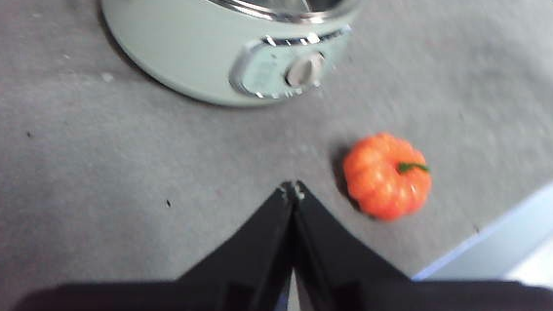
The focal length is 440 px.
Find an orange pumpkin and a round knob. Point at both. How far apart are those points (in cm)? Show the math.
Orange pumpkin: at (387, 174), depth ≈ 40.5 cm
Round knob: at (305, 69), depth ≈ 39.2 cm
Difference in the image plane ≈ 12.1 cm
Depth difference = 40.5 - 39.2 = 1.3 cm
Straight-line distance = √(difference in the image plane² + depth difference²) = √(12.1² + 1.3²) = 12.2 cm
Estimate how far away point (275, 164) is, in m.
0.431
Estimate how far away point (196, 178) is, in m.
0.394
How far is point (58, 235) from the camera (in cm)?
32.8
